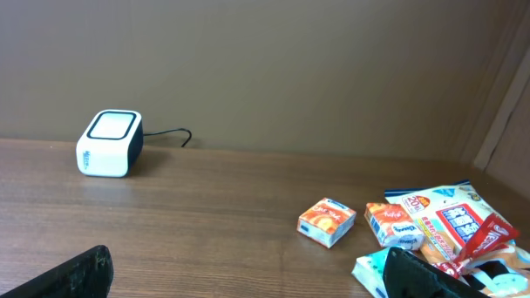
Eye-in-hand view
Taken left-right from the claw, the orange box at column 325, row 222 is located 10.1 cm to the right.
Along where the gripper points, the separation between its tips and the orange box at column 325, row 222 is 23.2 cm.
